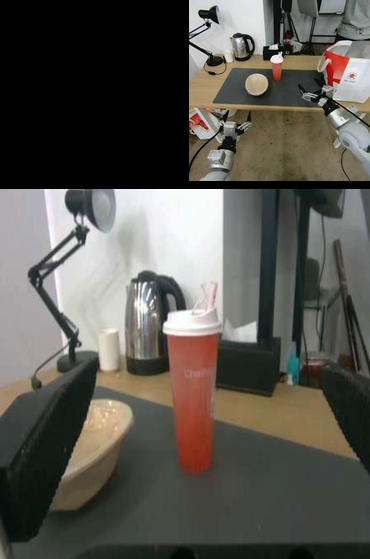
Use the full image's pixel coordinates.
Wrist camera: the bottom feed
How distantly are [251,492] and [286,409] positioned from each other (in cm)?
27.4

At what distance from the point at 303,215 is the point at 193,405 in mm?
1111

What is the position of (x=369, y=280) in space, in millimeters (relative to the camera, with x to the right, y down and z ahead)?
(1746, -666, 2480)

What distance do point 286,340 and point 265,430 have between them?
33.25 inches

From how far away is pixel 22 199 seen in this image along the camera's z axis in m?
1.09

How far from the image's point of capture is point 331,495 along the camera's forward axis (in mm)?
377

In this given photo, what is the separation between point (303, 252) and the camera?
1.23m

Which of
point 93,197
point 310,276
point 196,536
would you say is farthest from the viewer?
point 310,276

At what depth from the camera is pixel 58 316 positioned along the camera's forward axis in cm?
91.7

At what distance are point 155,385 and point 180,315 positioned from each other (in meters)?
0.39

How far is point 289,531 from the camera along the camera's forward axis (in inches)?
12.92

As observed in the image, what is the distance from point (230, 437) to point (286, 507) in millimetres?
169

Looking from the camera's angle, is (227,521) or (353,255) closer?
(227,521)

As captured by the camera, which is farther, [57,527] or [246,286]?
[246,286]

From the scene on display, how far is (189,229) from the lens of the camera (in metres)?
0.80

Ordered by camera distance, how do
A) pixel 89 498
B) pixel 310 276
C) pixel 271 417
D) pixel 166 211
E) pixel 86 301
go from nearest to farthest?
pixel 89 498 → pixel 271 417 → pixel 166 211 → pixel 86 301 → pixel 310 276

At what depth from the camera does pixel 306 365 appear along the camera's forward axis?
1.20 metres

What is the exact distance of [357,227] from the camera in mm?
2429

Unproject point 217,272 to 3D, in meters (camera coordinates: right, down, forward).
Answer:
(0.096, -0.227, 0.787)

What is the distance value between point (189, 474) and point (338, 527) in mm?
208

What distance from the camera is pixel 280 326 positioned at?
1.20 m

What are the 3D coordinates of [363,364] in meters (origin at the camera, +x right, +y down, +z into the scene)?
(1.661, -0.066, 2.458)
